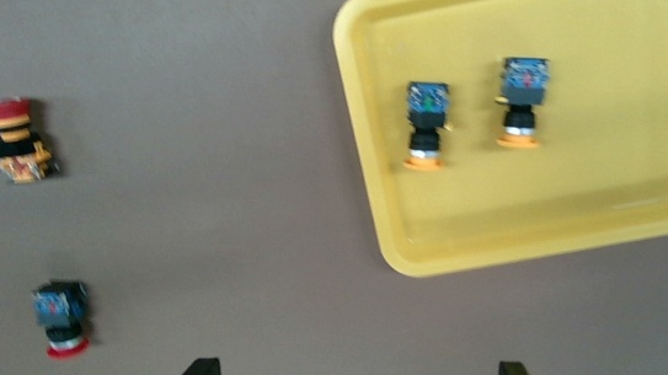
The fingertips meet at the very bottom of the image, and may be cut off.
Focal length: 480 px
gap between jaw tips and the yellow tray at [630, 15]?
0.401 m
